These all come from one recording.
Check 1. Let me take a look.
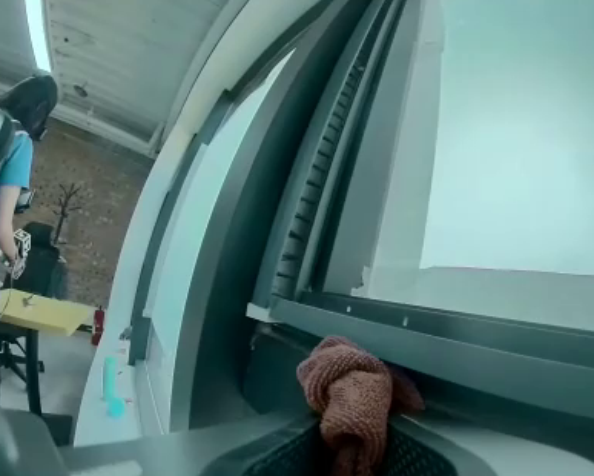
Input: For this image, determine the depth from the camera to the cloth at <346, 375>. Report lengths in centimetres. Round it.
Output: 8 cm
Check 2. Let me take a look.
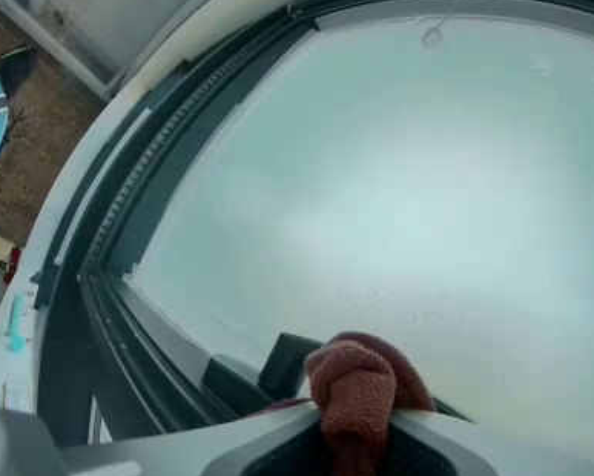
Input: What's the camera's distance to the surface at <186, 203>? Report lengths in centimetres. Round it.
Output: 39 cm
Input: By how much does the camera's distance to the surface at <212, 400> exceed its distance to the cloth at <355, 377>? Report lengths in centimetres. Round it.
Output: 5 cm
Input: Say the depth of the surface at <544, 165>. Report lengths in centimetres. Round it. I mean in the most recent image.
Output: 13 cm
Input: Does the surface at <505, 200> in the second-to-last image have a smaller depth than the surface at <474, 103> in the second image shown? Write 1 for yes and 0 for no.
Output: 1
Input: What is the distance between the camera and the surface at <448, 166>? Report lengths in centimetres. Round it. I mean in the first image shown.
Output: 18 cm
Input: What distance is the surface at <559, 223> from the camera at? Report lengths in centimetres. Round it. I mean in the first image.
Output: 9 cm
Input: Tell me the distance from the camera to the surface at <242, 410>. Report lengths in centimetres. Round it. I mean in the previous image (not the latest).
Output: 16 cm
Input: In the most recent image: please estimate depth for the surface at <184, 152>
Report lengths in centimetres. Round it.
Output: 44 cm
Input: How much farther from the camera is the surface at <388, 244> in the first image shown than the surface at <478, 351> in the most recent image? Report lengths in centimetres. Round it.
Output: 10 cm
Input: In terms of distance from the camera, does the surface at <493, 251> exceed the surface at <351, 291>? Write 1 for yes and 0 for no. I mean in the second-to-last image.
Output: 0
